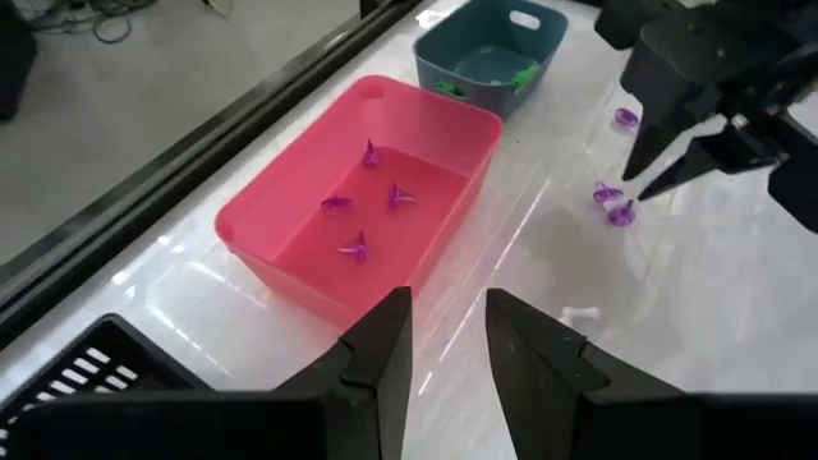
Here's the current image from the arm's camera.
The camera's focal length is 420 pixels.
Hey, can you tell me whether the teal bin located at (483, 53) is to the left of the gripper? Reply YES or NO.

NO

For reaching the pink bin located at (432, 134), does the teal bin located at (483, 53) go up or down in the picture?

down

